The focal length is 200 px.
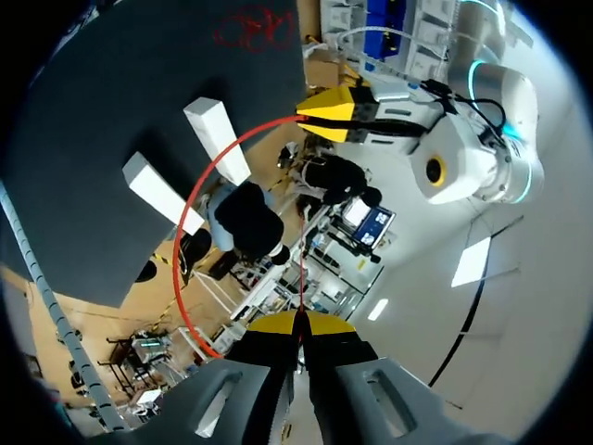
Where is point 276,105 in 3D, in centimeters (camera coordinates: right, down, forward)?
(-9.5, -45.6, 62.8)

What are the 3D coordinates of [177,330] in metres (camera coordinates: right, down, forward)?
(-1.933, 1.610, 2.267)

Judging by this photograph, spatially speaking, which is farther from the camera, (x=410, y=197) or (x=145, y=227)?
(x=410, y=197)

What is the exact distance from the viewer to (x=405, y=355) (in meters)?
1.789

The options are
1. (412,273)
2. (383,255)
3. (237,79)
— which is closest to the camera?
(237,79)

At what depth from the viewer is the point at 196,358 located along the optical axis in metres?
3.362

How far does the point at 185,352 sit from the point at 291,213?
3636 mm

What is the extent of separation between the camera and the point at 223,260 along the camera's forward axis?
2331 mm

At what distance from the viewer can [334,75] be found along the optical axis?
117.6 cm

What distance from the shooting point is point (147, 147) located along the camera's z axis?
13.67 inches

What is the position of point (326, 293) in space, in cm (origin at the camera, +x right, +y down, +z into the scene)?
(79.2, 212.9, 597.8)

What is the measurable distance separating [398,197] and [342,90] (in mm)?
3514

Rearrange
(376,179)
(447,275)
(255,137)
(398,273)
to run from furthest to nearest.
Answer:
(398,273)
(376,179)
(447,275)
(255,137)

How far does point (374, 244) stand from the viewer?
2.357 meters

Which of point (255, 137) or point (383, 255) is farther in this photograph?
point (383, 255)

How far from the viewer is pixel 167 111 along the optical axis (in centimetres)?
33.4

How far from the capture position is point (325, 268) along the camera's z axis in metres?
6.072

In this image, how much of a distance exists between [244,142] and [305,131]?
187.4 centimetres

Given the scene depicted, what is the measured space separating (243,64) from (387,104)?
52.4 cm

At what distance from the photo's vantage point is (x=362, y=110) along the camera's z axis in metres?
0.136

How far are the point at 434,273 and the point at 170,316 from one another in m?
4.062

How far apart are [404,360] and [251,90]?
2.777 m

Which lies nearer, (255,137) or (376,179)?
(255,137)
